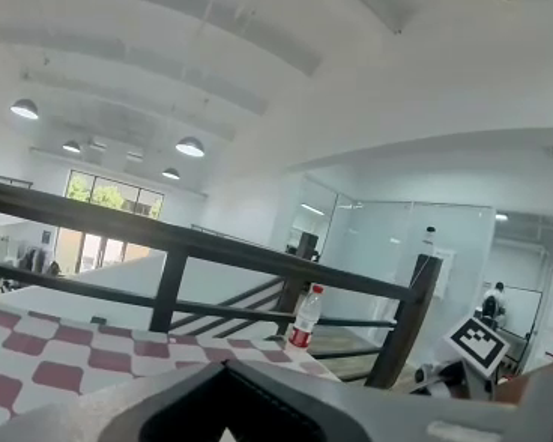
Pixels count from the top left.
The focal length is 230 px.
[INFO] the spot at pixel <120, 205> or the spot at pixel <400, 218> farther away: the spot at pixel <120, 205>
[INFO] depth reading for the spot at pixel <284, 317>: 0.89 metres
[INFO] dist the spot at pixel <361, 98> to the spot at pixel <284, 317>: 2.63 metres
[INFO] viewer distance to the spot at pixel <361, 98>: 2.55 metres
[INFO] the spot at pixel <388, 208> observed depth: 4.35 metres
